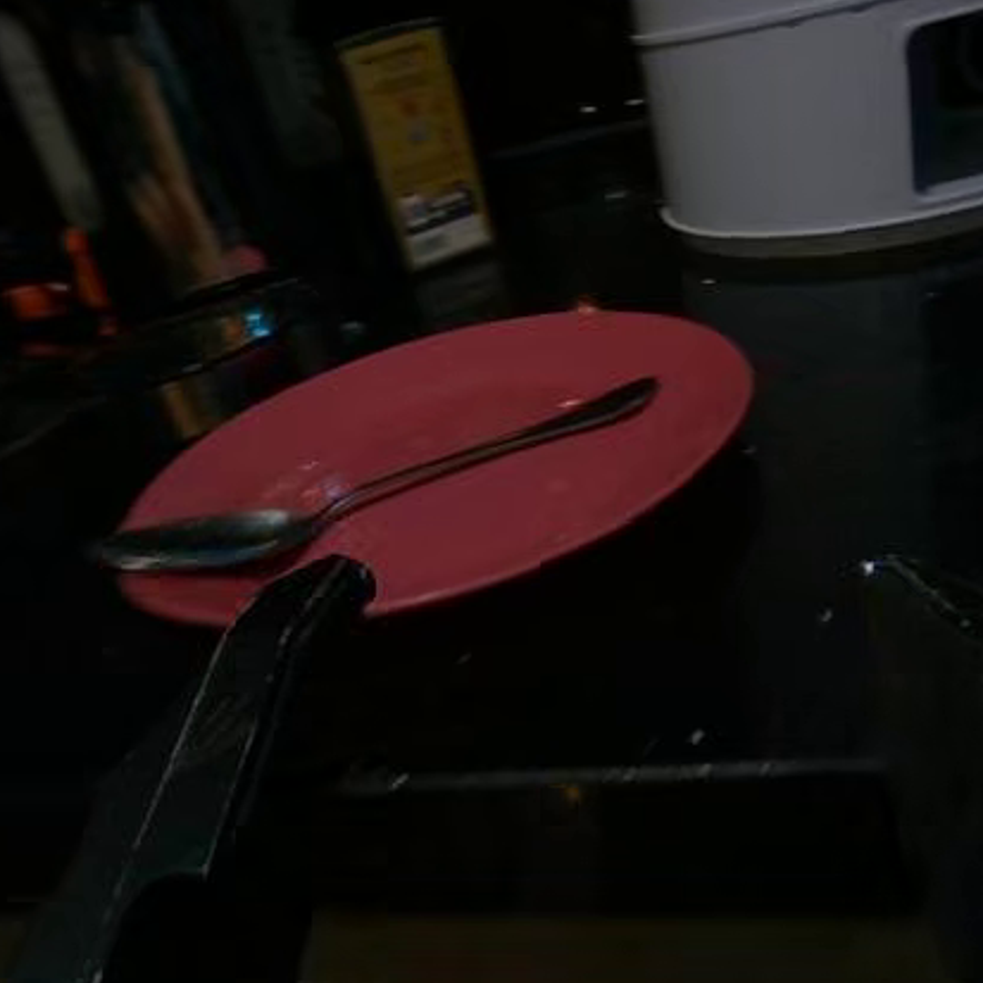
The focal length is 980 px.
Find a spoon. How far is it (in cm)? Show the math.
Position in the image: (241, 536)
Opposite edges: (115, 568), (631, 416)
Apparent size = sqrt((631 - 115)^2 + (568 - 416)^2) = 538 px
Real size: about 16.6 cm
Distance from the camera = focal length * real size / apparent size = 980 * 16.6 / 538 = 30.2 cm
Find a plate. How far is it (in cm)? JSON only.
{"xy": [415, 401], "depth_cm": 39.3}
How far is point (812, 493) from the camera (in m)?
0.258
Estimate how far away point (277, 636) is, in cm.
8.4
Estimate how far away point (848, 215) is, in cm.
44.7
